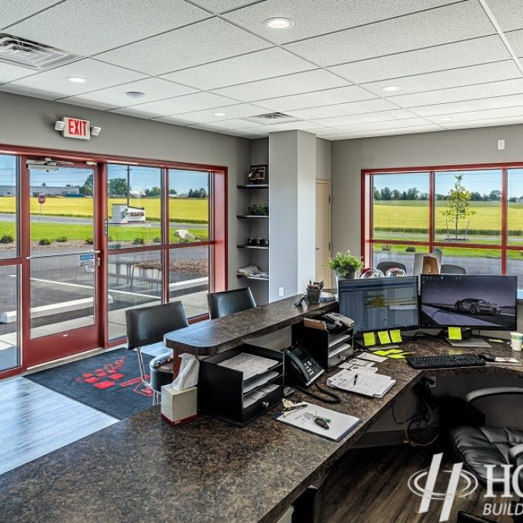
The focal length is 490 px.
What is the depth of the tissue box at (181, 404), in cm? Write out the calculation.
Endpoints: (171, 384), (171, 424)
True size ~ 16.2 cm
Apparent size = 424 - 384 = 40 px
Distance = focal length * true size / apparent size = 490 * 16.2 / 40 = 198.4 cm
